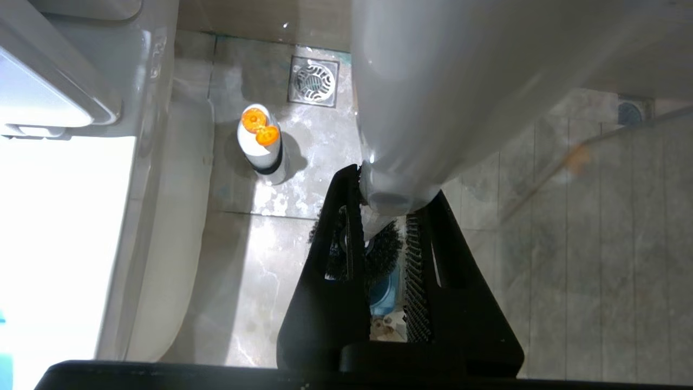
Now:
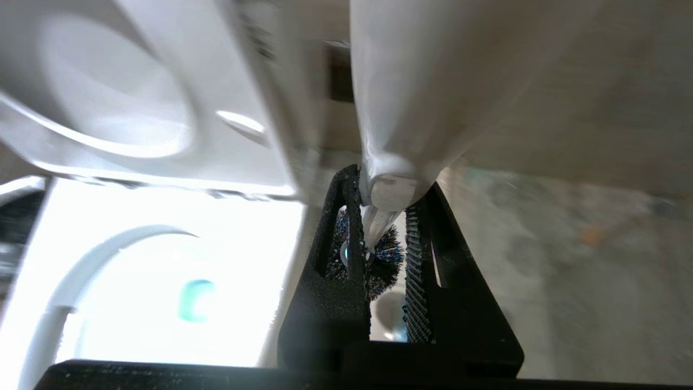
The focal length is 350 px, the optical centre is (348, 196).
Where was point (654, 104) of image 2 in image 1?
out of view
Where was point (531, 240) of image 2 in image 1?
[490, 157]
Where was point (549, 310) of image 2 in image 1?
[505, 238]
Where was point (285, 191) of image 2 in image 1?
[75, 117]
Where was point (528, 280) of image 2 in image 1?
[484, 206]
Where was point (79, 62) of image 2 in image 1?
out of view
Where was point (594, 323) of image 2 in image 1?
[551, 249]
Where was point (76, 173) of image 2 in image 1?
out of view
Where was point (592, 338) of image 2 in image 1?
[547, 266]
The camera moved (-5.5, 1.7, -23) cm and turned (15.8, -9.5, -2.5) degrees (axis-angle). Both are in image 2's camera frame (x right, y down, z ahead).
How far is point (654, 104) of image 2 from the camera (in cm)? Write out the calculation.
In image 1: out of view, so can't triangulate
Estimated depth ≈ 67.2 cm
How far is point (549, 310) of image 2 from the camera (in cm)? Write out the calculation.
In image 1: (505, 238)
Lens distortion: small
Corrected for the turn = (505, 238) rotated by (-15.8, 9.5, 2.5) degrees = (594, 362)
Parallax in y = 362 - 310 = 52 px
Pixels from centre = 362 - 196 = 166 px
Depth = (focal length · move down - pixels from centre · move ahead) / parallax = (350 · 1.7 - 166 · (-23)) / 52 = (595 - (-3818)) / 52 = 4413 / 52 = 84.9 cm
